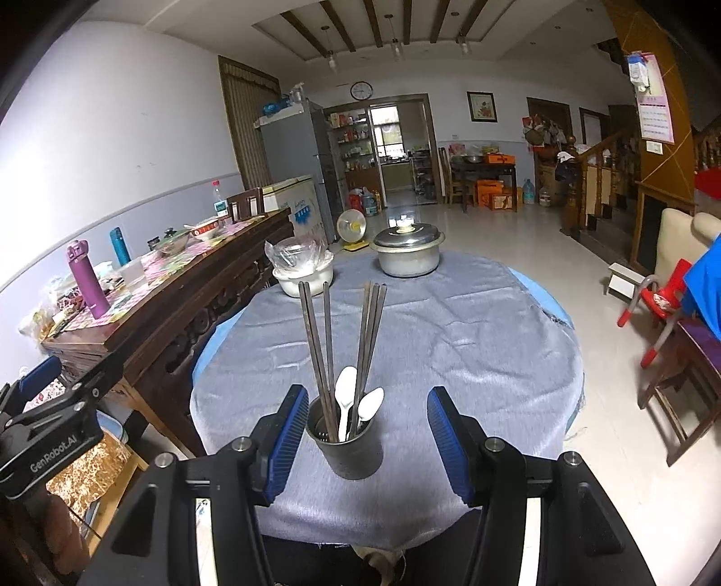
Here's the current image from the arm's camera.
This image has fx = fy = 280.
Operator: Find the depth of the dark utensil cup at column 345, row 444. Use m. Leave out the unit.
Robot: 0.263
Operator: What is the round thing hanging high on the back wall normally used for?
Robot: Telling the time
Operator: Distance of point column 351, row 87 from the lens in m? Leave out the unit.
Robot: 3.497
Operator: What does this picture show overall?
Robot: It shows a home interior with a grey cloth-covered table holding a pot and a container of utensils, seen from behind robotic gripper fingers.
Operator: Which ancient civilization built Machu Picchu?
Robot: The Inca built Machu Picchu in the 15th century.
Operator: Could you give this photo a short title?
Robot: Gripper over a cloth-covered table
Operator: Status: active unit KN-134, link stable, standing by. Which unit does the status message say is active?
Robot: The active unit is KN-134.
